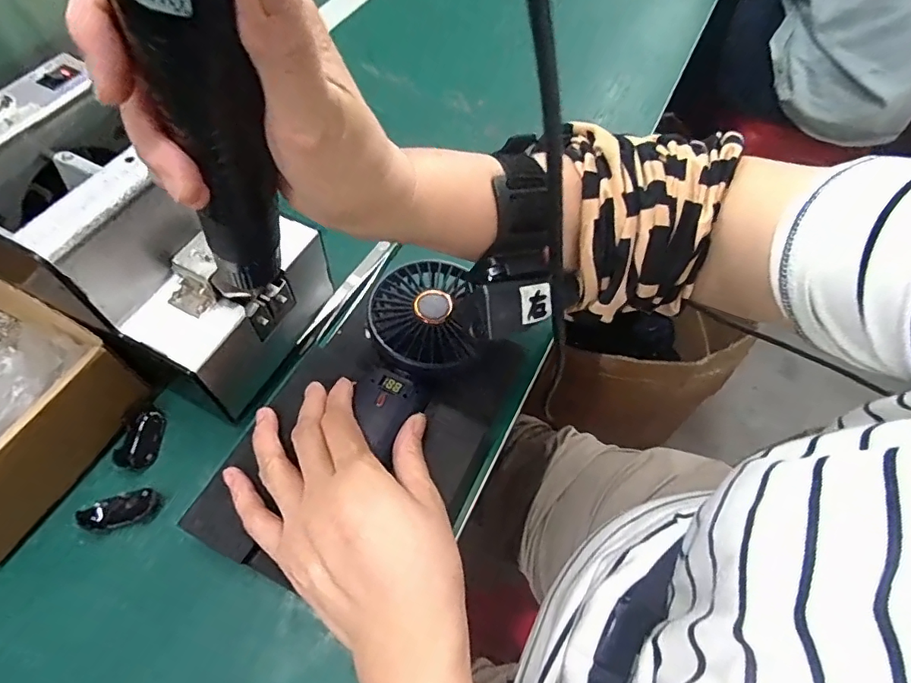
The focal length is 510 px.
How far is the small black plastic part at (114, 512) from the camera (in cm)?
32.1
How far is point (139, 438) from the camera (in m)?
0.34
